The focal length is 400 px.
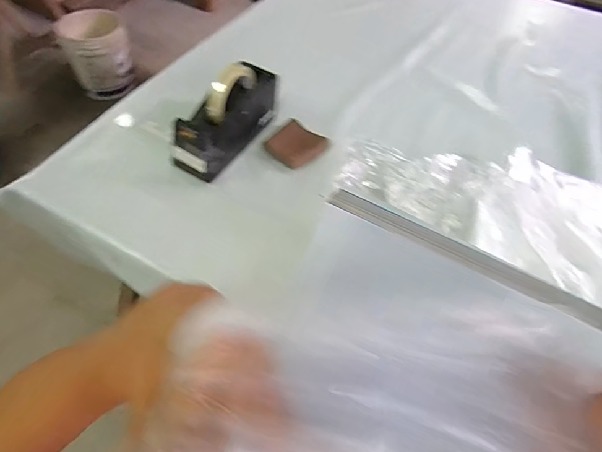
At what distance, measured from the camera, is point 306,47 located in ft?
2.860

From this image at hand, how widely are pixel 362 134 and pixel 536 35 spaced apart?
0.725m

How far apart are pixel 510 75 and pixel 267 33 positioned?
1.795 ft

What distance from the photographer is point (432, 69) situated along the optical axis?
89.0 centimetres

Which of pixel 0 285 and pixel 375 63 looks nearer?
pixel 375 63

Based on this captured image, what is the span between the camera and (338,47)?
0.901 metres

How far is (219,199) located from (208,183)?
0.036 m

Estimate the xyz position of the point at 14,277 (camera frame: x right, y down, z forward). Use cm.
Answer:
(-111.7, 20.2, 146.4)

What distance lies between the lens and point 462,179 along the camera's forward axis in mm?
630

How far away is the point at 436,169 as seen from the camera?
642 mm

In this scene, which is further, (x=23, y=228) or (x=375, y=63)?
(x=23, y=228)

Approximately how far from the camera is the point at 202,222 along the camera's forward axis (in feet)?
1.853

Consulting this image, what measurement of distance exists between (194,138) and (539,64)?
34.38 inches

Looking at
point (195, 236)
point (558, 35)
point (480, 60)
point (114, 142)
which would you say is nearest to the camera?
point (195, 236)

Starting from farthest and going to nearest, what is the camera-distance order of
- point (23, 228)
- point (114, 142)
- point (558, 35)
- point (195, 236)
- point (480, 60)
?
point (23, 228), point (558, 35), point (480, 60), point (114, 142), point (195, 236)

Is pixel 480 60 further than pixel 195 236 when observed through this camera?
Yes

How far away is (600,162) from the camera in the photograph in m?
0.770

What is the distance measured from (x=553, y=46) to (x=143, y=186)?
1.098m

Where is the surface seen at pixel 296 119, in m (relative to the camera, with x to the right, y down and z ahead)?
(-0.010, -0.194, 0.721)

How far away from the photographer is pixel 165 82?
0.748 metres

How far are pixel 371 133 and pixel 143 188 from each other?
0.416 m

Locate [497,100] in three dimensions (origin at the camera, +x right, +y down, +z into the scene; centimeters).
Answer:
(39.9, -25.7, 83.9)

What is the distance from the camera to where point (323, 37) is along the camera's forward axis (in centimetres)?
91.6
